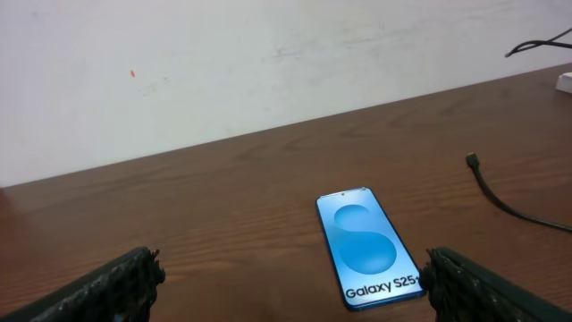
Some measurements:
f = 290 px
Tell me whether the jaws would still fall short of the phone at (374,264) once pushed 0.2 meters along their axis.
No
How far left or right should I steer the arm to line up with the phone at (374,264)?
82 millimeters right
